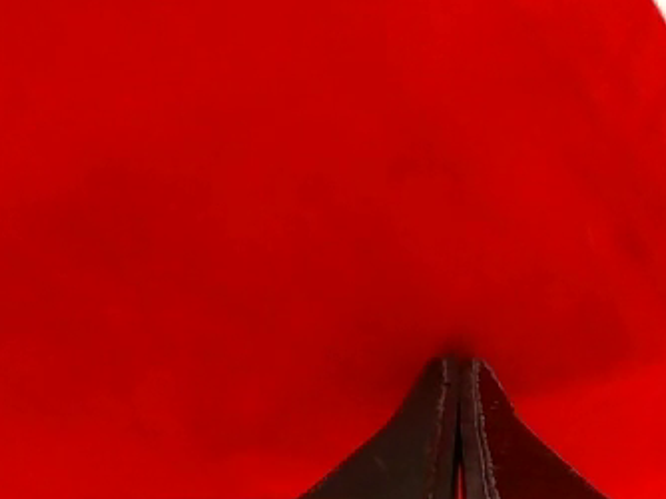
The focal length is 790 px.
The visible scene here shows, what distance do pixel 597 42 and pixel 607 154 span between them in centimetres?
2.0

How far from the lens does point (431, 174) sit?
13.2 cm

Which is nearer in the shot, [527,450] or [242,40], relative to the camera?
[527,450]

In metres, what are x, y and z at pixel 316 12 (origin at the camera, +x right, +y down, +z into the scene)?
(-0.002, -0.035, 0.120)

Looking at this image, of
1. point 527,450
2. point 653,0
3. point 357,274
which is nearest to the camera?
point 527,450

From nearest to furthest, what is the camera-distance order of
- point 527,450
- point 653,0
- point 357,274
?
point 527,450 < point 653,0 < point 357,274

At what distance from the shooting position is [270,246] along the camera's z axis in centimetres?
13.8

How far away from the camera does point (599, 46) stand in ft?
0.404

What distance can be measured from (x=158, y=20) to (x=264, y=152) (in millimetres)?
25

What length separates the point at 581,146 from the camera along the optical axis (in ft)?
0.430

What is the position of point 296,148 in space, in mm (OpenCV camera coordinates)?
(-5, -16, 130)

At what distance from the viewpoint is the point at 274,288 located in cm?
14.1

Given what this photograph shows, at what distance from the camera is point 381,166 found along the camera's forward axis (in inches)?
5.18

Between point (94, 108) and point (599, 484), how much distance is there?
0.415ft

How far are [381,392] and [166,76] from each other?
7.0 cm

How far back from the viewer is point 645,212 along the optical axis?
0.450 ft

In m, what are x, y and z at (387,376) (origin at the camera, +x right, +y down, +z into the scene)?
(0.011, 0.024, 0.151)

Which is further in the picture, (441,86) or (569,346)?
(569,346)

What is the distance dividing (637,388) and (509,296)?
0.038 metres

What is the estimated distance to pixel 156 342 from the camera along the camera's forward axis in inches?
5.69

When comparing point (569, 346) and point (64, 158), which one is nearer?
point (64, 158)

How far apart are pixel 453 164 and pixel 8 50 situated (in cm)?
6.8

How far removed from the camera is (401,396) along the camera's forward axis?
0.154 m
